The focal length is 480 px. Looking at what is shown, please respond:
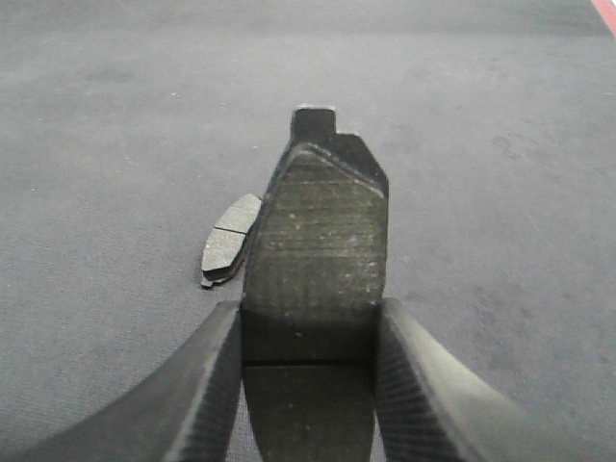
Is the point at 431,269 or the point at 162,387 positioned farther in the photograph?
the point at 431,269

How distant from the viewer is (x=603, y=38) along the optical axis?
717 mm

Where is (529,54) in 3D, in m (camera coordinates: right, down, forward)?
(0.321, -0.232, 0.687)

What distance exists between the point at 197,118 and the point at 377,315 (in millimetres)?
531

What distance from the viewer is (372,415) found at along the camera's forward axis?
0.394ft

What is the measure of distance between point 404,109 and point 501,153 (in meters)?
0.136

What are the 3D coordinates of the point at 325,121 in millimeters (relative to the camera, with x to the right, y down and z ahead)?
(5, -22, 112)

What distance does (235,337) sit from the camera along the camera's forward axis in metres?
0.108

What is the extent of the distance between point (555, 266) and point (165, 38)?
69.0 cm

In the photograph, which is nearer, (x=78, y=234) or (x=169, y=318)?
(x=169, y=318)

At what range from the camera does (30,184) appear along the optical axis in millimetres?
517

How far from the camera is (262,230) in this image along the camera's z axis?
11.0 centimetres

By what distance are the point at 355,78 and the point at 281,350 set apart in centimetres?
59.5

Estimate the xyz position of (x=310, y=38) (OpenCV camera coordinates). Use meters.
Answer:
(0.007, -0.287, 0.773)

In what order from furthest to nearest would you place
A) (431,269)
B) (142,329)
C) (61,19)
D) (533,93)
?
(61,19) > (533,93) > (431,269) > (142,329)

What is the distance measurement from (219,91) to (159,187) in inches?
8.13

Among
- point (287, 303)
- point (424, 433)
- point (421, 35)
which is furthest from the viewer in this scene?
point (421, 35)

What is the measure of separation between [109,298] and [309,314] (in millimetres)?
330

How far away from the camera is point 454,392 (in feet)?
0.250

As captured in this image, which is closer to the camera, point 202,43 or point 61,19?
point 202,43

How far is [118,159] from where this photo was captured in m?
0.543

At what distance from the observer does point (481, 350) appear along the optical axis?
34.3 centimetres

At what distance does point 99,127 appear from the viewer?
0.597m
